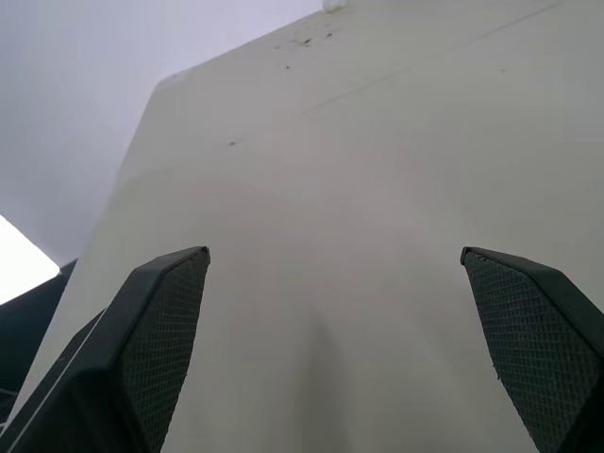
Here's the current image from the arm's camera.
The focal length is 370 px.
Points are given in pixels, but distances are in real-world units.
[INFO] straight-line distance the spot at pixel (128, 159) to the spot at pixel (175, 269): 40.1 centimetres.
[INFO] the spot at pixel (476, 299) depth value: 9.7 centimetres.
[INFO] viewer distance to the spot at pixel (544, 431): 6.9 centimetres.
